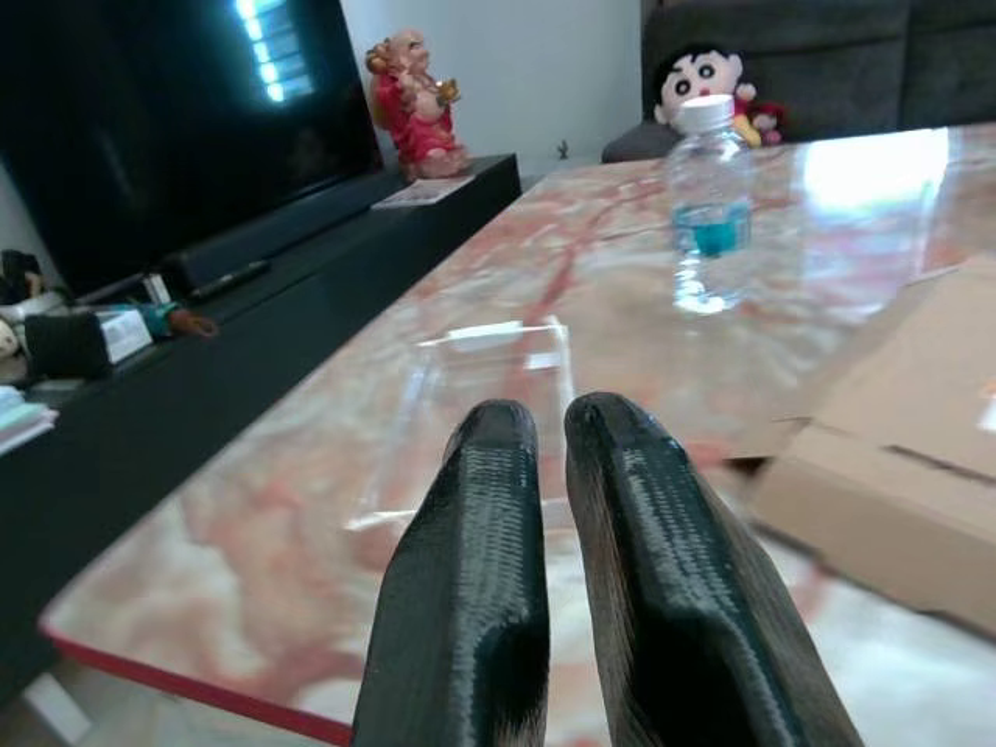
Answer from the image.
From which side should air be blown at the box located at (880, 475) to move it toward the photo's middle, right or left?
Right

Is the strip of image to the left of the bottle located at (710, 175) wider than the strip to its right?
Yes

